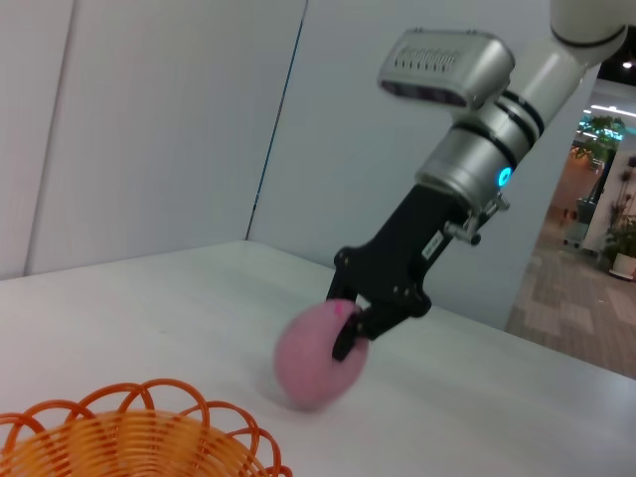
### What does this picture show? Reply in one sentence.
A white and black robot arm holds a rounded pink object at a white table, with an orange woven basket in the lower left corner.

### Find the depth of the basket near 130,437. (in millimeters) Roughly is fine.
308 millimeters.

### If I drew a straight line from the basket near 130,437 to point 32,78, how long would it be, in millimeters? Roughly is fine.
316 millimeters.

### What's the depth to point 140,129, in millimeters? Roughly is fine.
617 millimeters.

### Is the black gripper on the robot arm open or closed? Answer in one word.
Closed

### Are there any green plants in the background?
Yes, on the right side.

